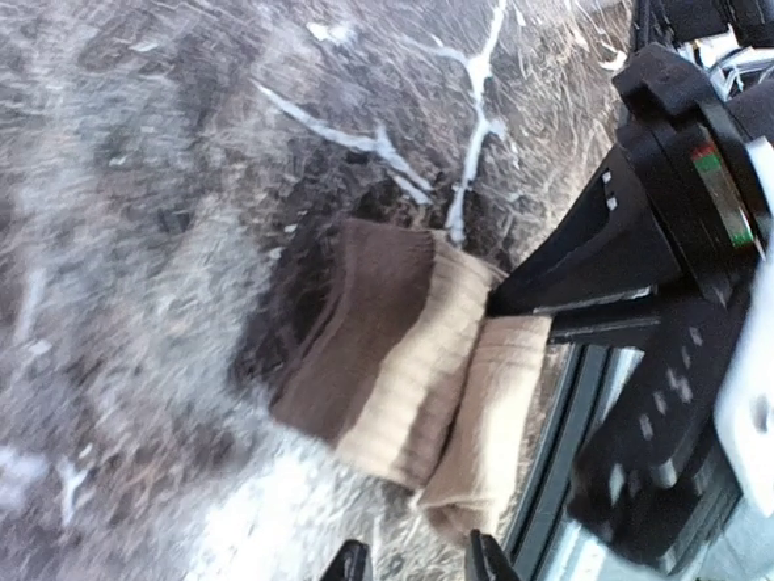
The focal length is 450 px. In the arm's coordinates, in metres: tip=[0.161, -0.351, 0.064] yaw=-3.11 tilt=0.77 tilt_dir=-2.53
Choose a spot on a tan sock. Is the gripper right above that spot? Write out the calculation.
Tan sock: pixel (371, 386)
Spot straight below the gripper: (308, 481)
Gap right in the picture ≈ 0.016 m
Gap up in the picture ≈ 0.031 m
Picture right, in the arm's axes = (cos(yaw), sin(yaw)) = (cos(-3.11), sin(-3.11)) = (-1.000, -0.032)
Picture up, in the arm's axes = (-sin(yaw), cos(yaw)) = (0.032, -1.000)
Move = gap right × picture right + gap up × picture up = 0.016 × (-1.000, -0.032) + 0.031 × (0.032, -1.000) = (-0.015, -0.032) m
Goal = tip + move = (0.161, -0.351) + (-0.015, -0.032) = (0.146, -0.383) m
Length of the move = √((-0.015)² + (-0.032)²) = 0.035 m
Lined up (within 0.02 m)? 0.035 ≥ 0.02, so no
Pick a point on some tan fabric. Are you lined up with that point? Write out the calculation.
Tan fabric: pixel (467, 492)
Spot straight below the gripper: (308, 481)
Gap right in the picture ≈ 0.038 m
Gap up in the picture ≈ -0.003 m
Picture right, in the arm's axes = (cos(yaw), sin(yaw)) = (cos(-3.11), sin(-3.11)) = (-1.000, -0.032)
Picture up, in the arm's axes = (-sin(yaw), cos(yaw)) = (0.032, -1.000)
Move = gap right × picture right + gap up × picture up = 0.038 × (-1.000, -0.032) + (-0.003) × (0.032, -1.000) = (-0.038, 0.002) m
Goal = tip + move = (0.161, -0.351) + (-0.038, 0.002) = (0.123, -0.349) m
Length of the move = √((-0.038)² + 0.002²) = 0.038 m
Lined up (within 0.02 m)? 0.038 ≥ 0.02, so no
